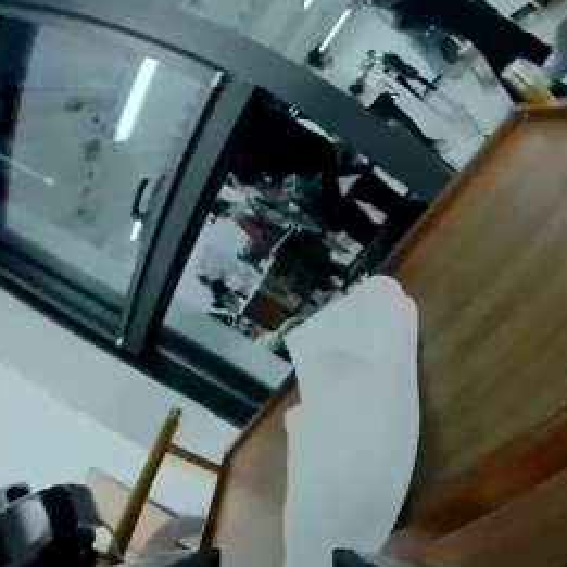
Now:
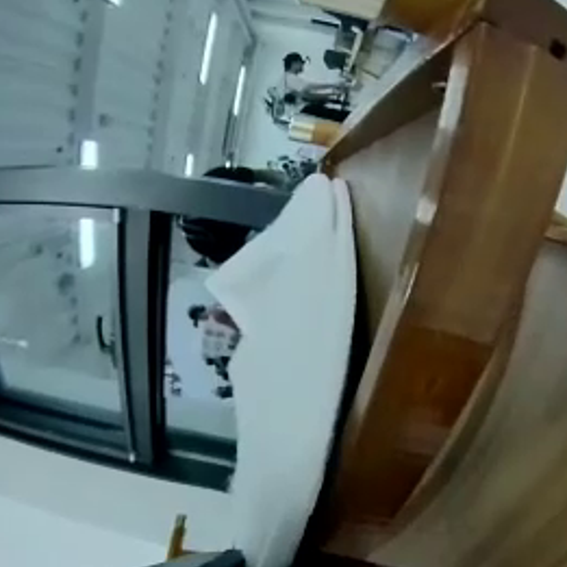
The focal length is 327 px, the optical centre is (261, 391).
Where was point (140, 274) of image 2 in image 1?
[210, 152]
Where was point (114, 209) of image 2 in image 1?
[214, 69]
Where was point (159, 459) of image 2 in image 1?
[146, 352]
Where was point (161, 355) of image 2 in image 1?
[190, 247]
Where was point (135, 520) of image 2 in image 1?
[110, 408]
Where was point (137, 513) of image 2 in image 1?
[113, 401]
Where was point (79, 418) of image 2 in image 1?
[76, 285]
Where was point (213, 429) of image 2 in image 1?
[209, 343]
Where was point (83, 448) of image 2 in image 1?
[71, 318]
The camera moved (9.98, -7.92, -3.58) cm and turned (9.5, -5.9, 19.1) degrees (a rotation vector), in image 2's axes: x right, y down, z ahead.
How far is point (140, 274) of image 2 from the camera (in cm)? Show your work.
Match in image 1: (210, 152)
Lens distortion: too large to triangulate
Depth by eye ≈ 72.1 cm
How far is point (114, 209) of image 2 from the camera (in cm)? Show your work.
Match in image 1: (214, 69)
Lens distortion: too large to triangulate
Depth by eye ≈ 62.7 cm
